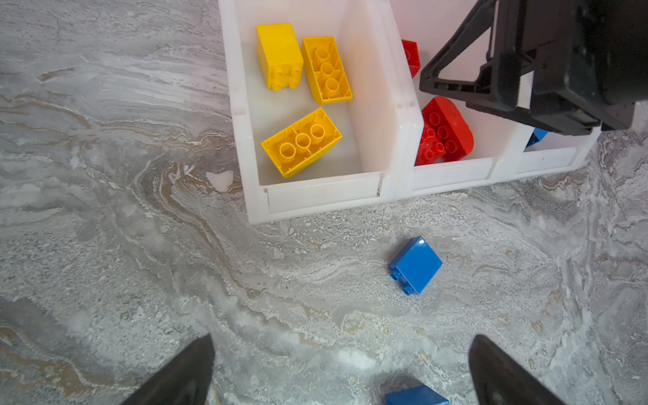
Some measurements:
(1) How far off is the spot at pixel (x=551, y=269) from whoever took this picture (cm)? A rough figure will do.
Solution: I'd estimate 28 centimetres.
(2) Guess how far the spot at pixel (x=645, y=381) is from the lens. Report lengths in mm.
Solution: That's 273 millimetres.
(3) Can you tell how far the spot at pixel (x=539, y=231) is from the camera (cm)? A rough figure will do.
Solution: I'd estimate 29 centimetres.
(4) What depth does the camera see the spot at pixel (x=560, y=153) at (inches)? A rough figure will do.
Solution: It's about 10 inches away.
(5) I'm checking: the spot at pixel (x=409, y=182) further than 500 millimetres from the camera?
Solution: No.
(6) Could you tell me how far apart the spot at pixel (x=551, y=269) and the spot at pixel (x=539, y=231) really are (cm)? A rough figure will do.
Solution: Approximately 4 centimetres.
